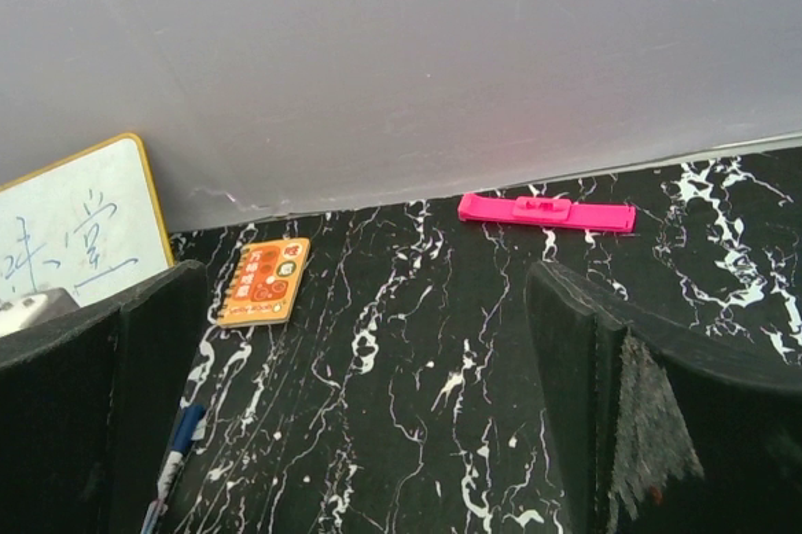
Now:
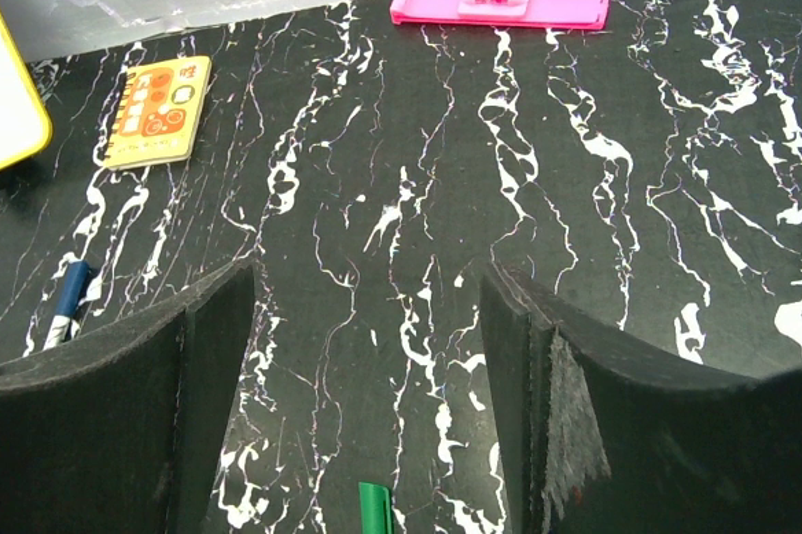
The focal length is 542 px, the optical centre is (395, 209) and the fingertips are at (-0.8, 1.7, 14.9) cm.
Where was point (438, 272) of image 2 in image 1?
[495, 433]
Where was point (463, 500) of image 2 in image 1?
out of view
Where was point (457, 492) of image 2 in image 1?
out of view
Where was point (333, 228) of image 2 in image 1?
[405, 389]
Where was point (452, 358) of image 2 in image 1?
[507, 512]
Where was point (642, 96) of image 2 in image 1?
[666, 289]
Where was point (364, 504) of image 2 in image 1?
out of view
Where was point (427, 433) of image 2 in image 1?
out of view
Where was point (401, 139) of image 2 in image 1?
[465, 315]
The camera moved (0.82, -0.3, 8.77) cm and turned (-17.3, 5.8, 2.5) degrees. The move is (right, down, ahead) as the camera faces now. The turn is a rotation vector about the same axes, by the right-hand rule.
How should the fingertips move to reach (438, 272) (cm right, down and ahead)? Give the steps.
Match in image 1: (495, 433)
Lens distortion: small, but the parallax is too slight for a reliable depth
Estimated depth ≈ 32.3 cm
Right of the camera = (x − centre x) × depth / focal length = (438 − 395) × 32.3 / 542 = 2.6 cm
Down from the camera = (y − centre y) × depth / focal length = (272 − 209) × 32.3 / 542 = 3.8 cm
Offset = (right, down, depth) − fingertips = (2.6, 3.8, 32.3) − (-0.8, 1.7, 14.9) = (3.4, 2.1, 17.4) cm
Between the fingers? no
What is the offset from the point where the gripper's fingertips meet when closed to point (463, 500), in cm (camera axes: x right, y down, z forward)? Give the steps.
Match in image 1: out of view, so can't triangulate
Estimated depth ≈ 26.4 cm
Right of the camera ≈ 3.4 cm
Down from the camera ≈ 14.3 cm
Offset = (right, down, depth) − fingertips = (3.4, 14.3, 26.4) − (-0.8, 1.7, 14.9) = (4.2, 12.6, 11.5) cm
Between the fingers? no
